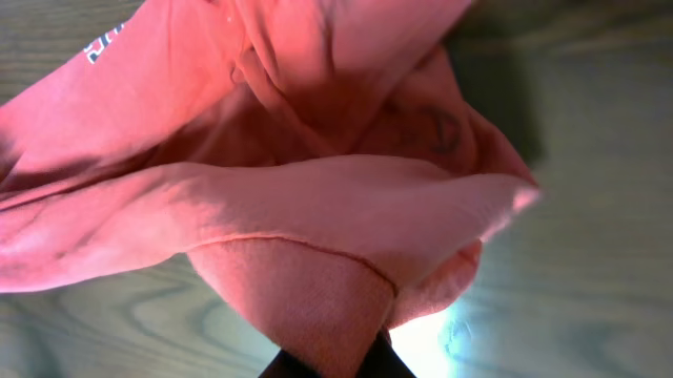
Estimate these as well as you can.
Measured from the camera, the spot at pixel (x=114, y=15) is 12.3 in away.
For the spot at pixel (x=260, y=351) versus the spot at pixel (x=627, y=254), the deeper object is the spot at pixel (x=627, y=254).
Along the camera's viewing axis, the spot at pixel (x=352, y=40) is 9.3 in out.
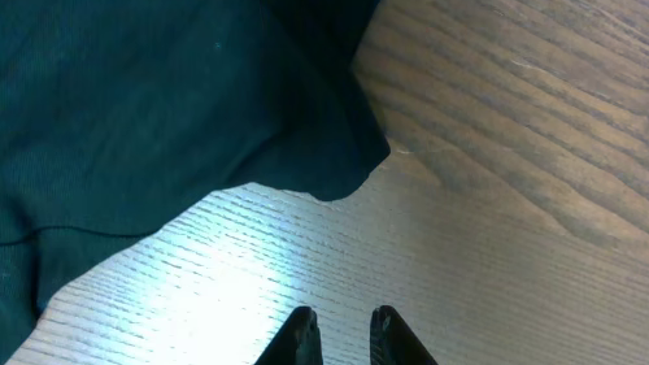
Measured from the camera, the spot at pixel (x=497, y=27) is 7.7 in away.
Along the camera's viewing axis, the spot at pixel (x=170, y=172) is 7.2 in out.
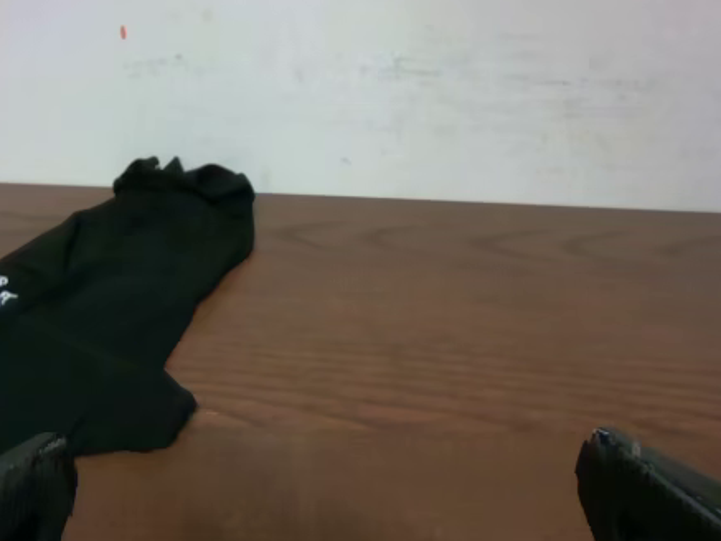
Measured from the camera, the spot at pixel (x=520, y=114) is 23.4 in away.
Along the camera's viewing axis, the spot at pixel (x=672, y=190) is 25.7 in out.
